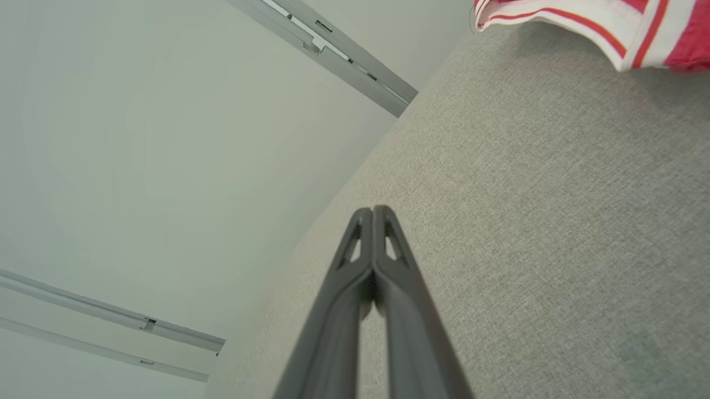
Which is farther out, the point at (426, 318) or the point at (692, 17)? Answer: the point at (692, 17)
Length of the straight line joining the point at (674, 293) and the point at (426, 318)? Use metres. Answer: 0.131 metres
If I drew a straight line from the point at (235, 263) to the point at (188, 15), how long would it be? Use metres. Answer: 0.639 metres
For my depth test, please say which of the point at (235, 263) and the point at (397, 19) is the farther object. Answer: the point at (235, 263)
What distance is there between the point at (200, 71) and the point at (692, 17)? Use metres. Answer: 0.739 metres
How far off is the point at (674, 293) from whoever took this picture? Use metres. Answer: 0.131 metres
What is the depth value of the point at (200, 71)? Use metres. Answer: 0.685 metres
